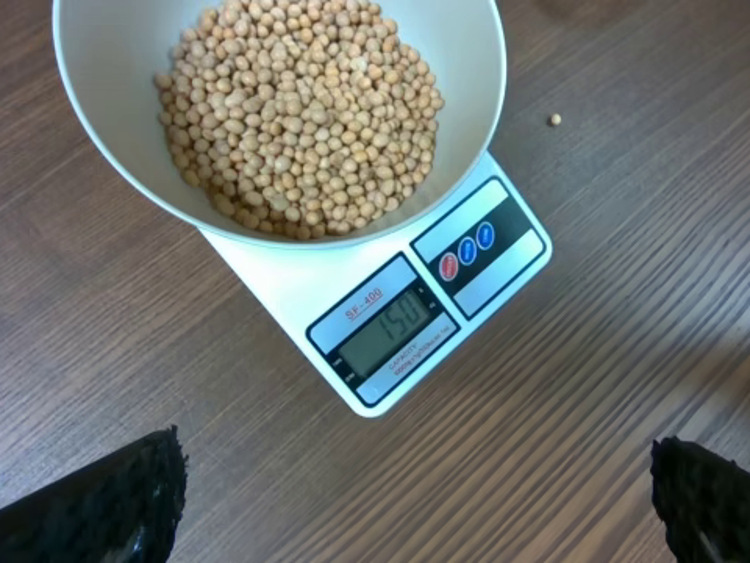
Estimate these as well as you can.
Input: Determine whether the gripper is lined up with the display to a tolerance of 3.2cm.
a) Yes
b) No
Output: b
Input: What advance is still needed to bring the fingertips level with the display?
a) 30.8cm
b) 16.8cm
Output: b
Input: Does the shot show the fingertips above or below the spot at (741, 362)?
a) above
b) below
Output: b
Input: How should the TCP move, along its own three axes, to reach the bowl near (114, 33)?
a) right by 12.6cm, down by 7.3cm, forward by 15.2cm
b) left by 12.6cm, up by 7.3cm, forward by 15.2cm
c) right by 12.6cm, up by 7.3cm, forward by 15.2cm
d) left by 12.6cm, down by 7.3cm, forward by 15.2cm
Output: b
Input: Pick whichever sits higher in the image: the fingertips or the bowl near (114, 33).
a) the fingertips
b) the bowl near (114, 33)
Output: b
